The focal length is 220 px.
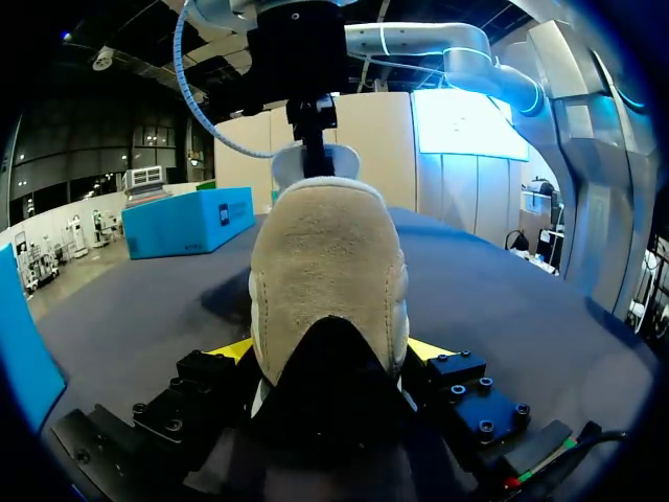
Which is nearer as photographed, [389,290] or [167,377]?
[389,290]

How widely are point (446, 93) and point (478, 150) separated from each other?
607mm

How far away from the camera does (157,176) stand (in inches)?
89.04

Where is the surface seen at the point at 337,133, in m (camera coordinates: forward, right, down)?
(2.069, 0.045, -1.290)

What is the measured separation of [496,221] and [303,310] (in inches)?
115.26

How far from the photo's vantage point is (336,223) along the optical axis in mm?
93

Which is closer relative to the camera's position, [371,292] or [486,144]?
[371,292]

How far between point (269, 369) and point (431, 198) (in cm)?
234.9

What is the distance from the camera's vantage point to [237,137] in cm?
227.5

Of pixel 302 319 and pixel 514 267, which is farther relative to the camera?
pixel 514 267

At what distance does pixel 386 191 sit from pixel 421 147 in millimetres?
600

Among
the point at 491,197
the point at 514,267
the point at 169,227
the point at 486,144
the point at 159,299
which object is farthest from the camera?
the point at 491,197

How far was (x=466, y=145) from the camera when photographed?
1483 millimetres

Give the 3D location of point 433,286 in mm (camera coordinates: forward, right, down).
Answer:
(255, 126, 37)

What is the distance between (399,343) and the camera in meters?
0.091

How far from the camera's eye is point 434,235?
495 millimetres

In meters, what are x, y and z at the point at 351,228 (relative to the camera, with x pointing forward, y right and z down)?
(0.094, 0.008, -0.012)

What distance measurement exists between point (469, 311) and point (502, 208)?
277.9cm

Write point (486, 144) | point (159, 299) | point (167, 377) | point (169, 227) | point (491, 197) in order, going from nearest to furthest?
point (167, 377) < point (159, 299) < point (169, 227) < point (486, 144) < point (491, 197)

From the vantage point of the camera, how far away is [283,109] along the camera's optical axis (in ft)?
6.898

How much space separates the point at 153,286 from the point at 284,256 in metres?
0.337

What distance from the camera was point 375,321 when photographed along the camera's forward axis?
8.7cm

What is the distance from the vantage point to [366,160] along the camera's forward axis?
210.2 centimetres
